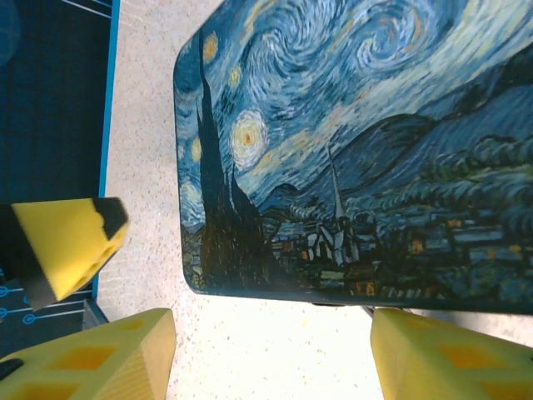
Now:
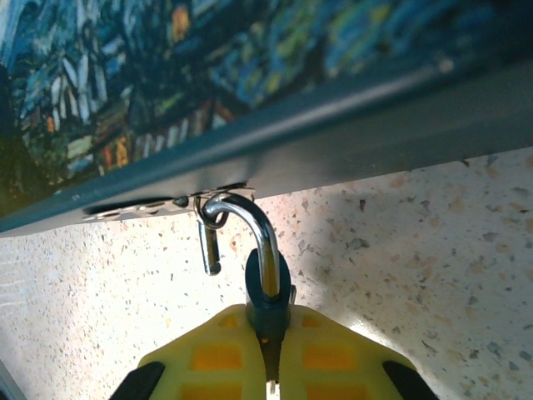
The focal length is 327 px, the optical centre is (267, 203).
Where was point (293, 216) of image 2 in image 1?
hidden
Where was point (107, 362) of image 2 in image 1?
[237, 352]
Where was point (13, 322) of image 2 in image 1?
[139, 310]
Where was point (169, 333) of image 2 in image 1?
[305, 332]
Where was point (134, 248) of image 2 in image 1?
hidden
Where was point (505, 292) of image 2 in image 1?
out of view
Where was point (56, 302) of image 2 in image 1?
[186, 297]
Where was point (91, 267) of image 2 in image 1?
hidden
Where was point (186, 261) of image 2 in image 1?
hidden
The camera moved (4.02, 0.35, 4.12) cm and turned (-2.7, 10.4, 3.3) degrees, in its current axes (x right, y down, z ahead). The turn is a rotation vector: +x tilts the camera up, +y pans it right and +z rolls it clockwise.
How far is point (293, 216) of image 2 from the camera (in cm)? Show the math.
In image 1: hidden, so can't triangulate
Depth by eye ≈ 11.5 cm
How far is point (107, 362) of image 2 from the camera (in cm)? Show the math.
In image 1: (237, 352)
Lens distortion: small
Corrected for the turn = (237, 352) rotated by (2.7, -10.4, -3.3) degrees = (185, 341)
Parallax in x = 185 - 107 = 78 px
Pixels from centre = 185 - 267 = -82 px
Depth = (focal length * move right - pixels from centre * move ahead) / parallax = (327 * 4.02 - (-82) * 4.12) / 78 = (1314.54 - (-337.84)) / 78 = 1652.38 / 78 = 21.2 cm
